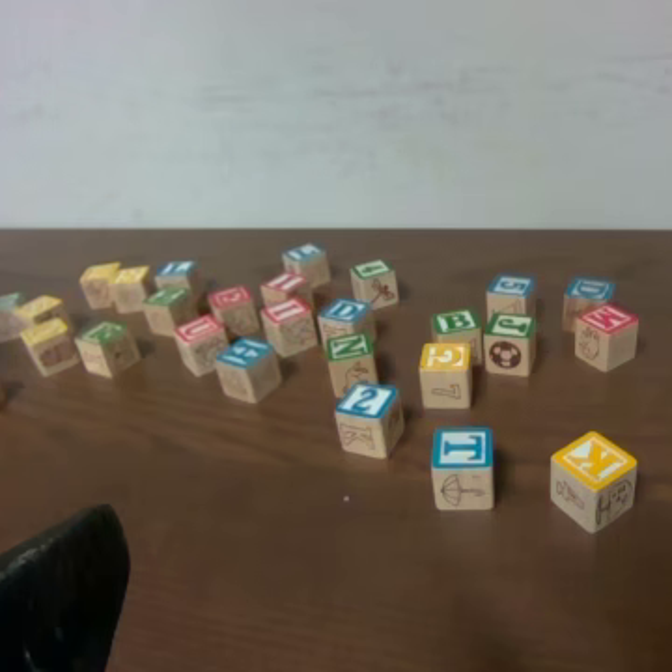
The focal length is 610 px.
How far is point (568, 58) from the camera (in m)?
0.528
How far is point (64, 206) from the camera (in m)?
0.747
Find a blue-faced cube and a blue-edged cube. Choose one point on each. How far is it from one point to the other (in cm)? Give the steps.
Blue-faced cube: at (460, 463), depth ≈ 30.0 cm
Blue-edged cube: at (249, 364), depth ≈ 39.5 cm
Gap across the image ≈ 13.8 cm
Depth gap = 39.5 - 30.0 = 9.5 cm
Straight-line distance = sqrt(gap across the image^2 + depth gap^2) = sqrt(13.8^2 + 9.5^2) = 16.8 cm
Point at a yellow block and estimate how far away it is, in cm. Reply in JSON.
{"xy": [594, 458], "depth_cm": 29.5}
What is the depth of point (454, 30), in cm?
53.7
